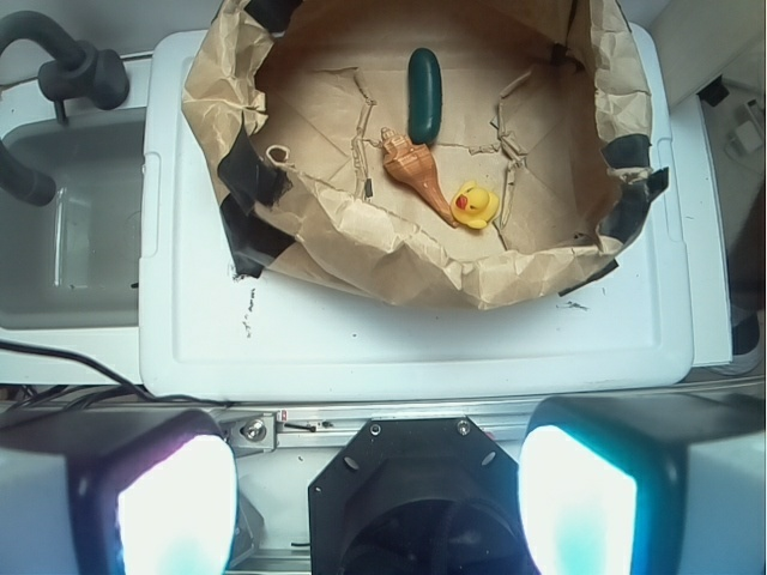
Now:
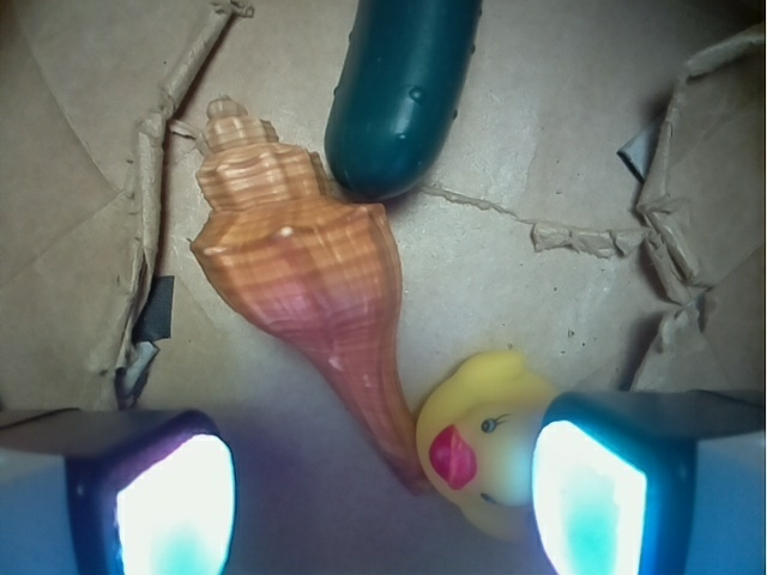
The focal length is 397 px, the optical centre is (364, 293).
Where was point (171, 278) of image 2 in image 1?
[370, 179]
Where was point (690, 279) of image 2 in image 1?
[519, 153]
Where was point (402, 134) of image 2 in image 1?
[429, 128]
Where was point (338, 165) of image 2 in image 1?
[412, 137]
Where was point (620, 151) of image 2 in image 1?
[490, 122]
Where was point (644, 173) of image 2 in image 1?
[498, 126]
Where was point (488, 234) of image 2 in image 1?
[456, 152]
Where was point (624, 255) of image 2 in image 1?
[497, 150]
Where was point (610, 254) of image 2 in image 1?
[493, 151]
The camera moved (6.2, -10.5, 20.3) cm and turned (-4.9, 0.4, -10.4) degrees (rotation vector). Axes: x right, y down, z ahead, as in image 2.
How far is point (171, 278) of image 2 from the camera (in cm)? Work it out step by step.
Same point in image 1: (370, 179)
Lens distortion: small
Without the rotation = (370, 179) rotated by (4.9, -0.4, 10.4) degrees = (392, 144)
Disparity in x = 392 - 171 = 221 px
Pixels from centre = 392 - 364 = 28 px
Depth = (focal length × move right - pixels from centre × move ahead) / disparity = (397 × 6.2 - 28 × 20.3) / 221 = (2461.4 - 568.4) / 221 = 1893 / 221 = 8.6 cm
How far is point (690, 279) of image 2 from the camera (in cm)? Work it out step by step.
Same point in image 1: (519, 153)
Lens distortion: too large to triangulate
Estimated depth ≈ 8.3 cm
